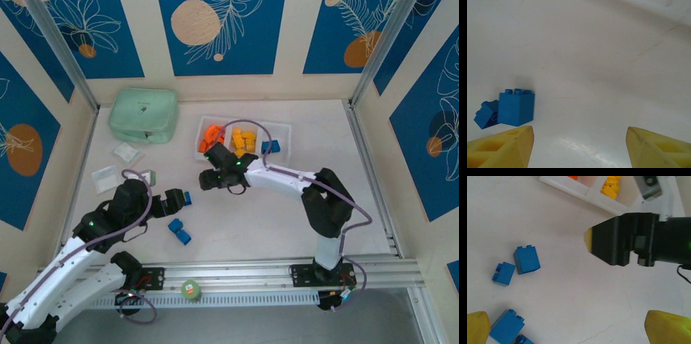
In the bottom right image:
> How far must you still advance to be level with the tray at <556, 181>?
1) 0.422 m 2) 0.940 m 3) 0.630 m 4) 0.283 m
4)
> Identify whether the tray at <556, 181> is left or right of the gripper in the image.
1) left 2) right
1)
